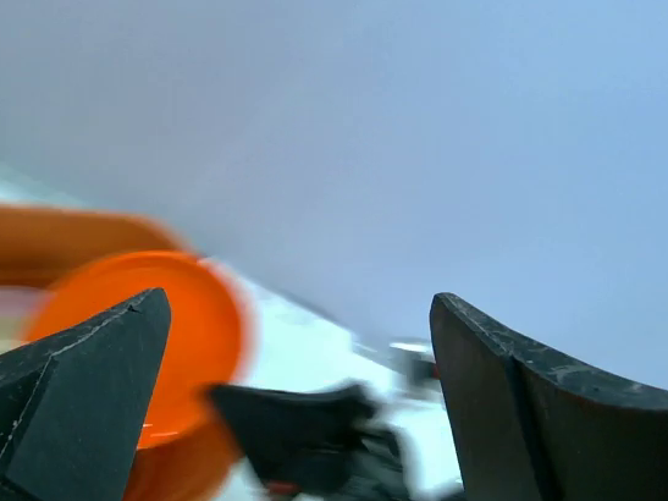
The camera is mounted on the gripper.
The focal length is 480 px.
measured depth of the point at [362, 202]	25.9in
the point at [387, 42] vs the point at [533, 143] nearer	the point at [387, 42]
the point at [404, 11] distance from lens	18.3in
the point at [75, 17] depth	18.1in
